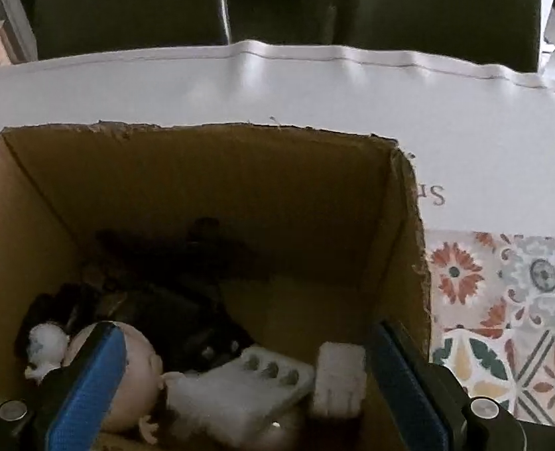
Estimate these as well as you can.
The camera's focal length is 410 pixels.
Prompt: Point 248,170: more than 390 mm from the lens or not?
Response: nope

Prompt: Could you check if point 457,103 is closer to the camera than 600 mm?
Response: yep

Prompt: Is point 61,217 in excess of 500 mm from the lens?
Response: nope

